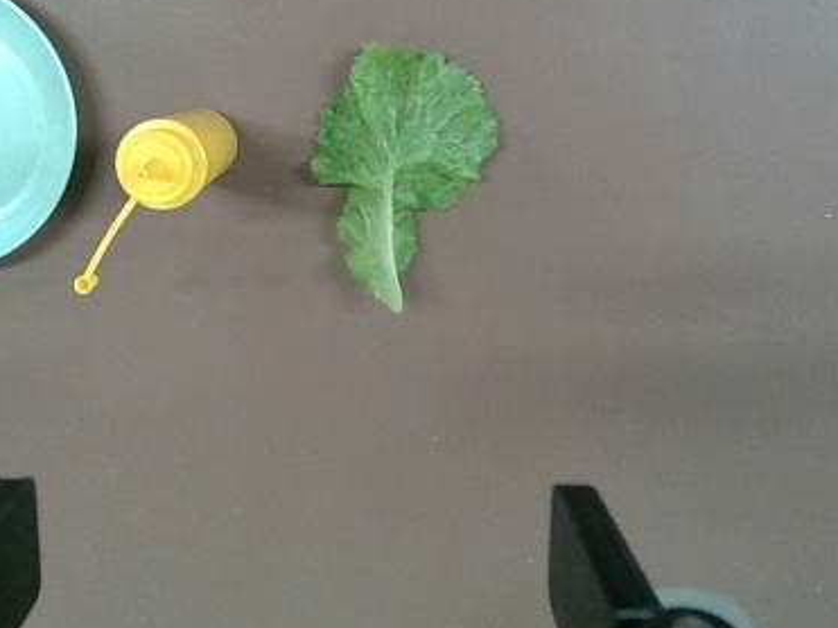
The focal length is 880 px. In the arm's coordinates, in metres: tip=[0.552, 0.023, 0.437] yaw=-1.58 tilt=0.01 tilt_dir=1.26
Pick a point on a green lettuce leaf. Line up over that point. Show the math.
Green lettuce leaf: at (405, 147)
Spot straight below the gripper: (345, 205)
Gap right in the picture ≈ 0.040 m
Gap up in the picture ≈ 0.037 m
Picture right, in the arm's axes = (cos(yaw), sin(yaw)) = (cos(-1.58), sin(-1.58)) = (-0.009, -1.000)
Picture up, in the arm's axes = (-sin(yaw), cos(yaw)) = (1.000, -0.009)
Move = gap right × picture right + gap up × picture up = 0.040 × (-0.009, -1.000) + 0.037 × (1.000, -0.009) = (0.037, -0.040) m
Target = tip + move = (0.552, 0.023) + (0.037, -0.040) = (0.589, -0.017) m
Distance to move = √(0.037² + (-0.040)²) = 0.054 m
Lined up already (within 0.02 m)? 0.054 ≥ 0.02, so no
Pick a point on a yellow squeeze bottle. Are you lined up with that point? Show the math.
Yellow squeeze bottle: at (177, 152)
Spot straight below the gripper: (345, 205)
Gap right in the picture ≈ -0.082 m
Gap up in the picture ≈ 0.045 m
Picture right, in the arm's axes = (cos(yaw), sin(yaw)) = (cos(-1.58), sin(-1.58)) = (-0.009, -1.000)
Picture up, in the arm's axes = (-sin(yaw), cos(yaw)) = (1.000, -0.009)
Move = gap right × picture right + gap up × picture up = -0.082 × (-0.009, -1.000) + 0.045 × (1.000, -0.009) = (0.046, 0.082) m
Target = tip + move = (0.552, 0.023) + (0.046, 0.082) = (0.598, 0.105) m
Distance to move = √(0.046² + 0.082²) = 0.094 m
Lined up (within 0.02 m)? 0.094 ≥ 0.02, so no
